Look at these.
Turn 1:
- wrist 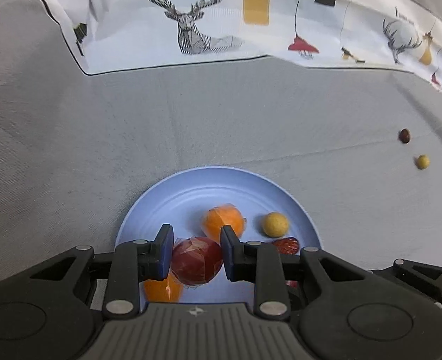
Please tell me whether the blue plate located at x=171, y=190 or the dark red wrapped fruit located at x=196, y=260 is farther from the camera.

the blue plate

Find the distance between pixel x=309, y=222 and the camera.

25.4 centimeters

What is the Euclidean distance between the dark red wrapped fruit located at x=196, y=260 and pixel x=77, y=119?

25.1 centimeters

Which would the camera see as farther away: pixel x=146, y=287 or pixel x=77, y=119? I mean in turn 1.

pixel x=77, y=119

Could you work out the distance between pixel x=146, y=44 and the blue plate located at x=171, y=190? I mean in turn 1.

30.4 centimeters

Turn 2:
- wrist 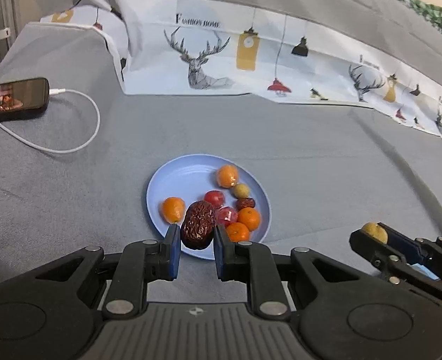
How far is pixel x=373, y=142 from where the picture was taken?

67.5 centimeters

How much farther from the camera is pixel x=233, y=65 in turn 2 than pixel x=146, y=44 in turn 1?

28.6 centimeters

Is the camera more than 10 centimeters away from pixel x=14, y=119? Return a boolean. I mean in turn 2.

true

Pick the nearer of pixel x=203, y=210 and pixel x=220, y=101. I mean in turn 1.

pixel x=203, y=210

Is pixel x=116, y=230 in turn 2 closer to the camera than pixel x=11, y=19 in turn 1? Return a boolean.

false

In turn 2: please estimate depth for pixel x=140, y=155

43.9 centimeters

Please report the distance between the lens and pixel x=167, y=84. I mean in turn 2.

61.0 centimeters

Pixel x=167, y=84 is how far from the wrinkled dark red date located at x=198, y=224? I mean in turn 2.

54.8 centimeters

